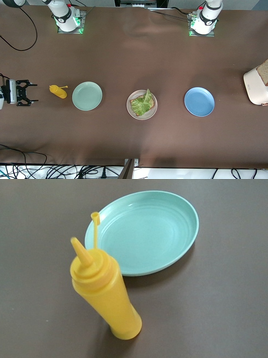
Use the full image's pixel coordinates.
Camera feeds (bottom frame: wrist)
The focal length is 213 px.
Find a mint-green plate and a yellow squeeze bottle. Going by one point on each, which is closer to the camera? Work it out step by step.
Mint-green plate: at (146, 231), depth ≈ 38.7 cm
Yellow squeeze bottle: at (104, 297), depth ≈ 19.5 cm
Depths: 19.5 < 38.7
Closer: yellow squeeze bottle
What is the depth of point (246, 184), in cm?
38.9
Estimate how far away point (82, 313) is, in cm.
34.2
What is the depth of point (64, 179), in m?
0.562
